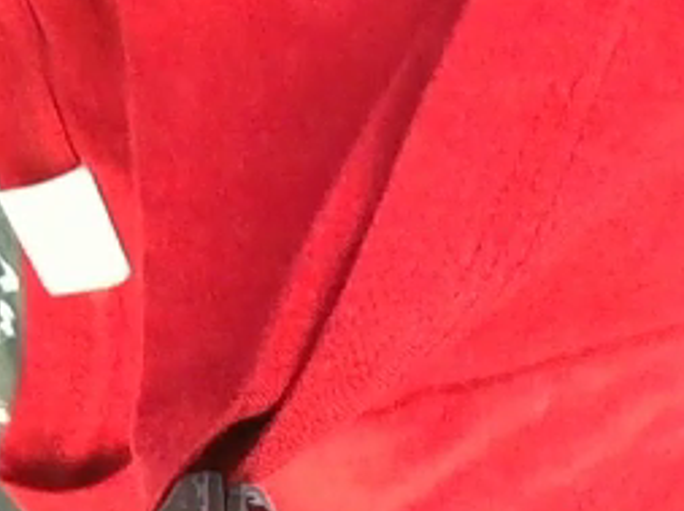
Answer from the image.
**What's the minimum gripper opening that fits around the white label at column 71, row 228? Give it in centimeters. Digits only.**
2.1

